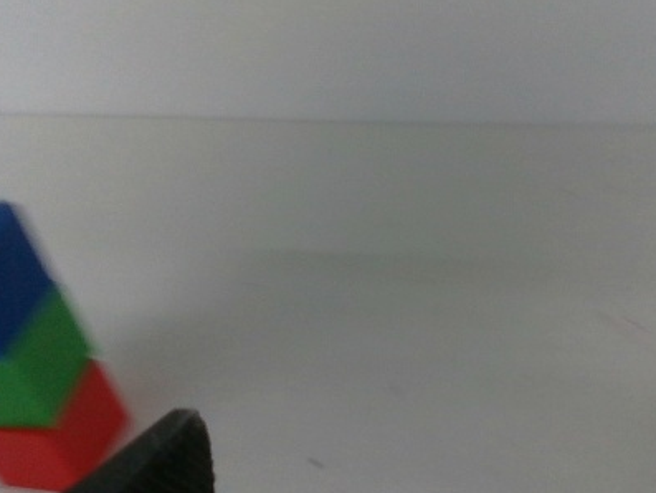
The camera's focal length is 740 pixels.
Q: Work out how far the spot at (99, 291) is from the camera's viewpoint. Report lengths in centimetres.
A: The depth is 53.8 cm.
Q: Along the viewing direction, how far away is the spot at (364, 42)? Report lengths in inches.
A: About 24.2 in from the camera.
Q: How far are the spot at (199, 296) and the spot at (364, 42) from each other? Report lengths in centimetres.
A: Roughly 25.3 cm.
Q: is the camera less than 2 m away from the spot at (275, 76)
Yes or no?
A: Yes
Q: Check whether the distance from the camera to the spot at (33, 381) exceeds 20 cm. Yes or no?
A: Yes
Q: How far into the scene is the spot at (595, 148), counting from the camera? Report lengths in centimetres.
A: Maybe 57.9 cm.
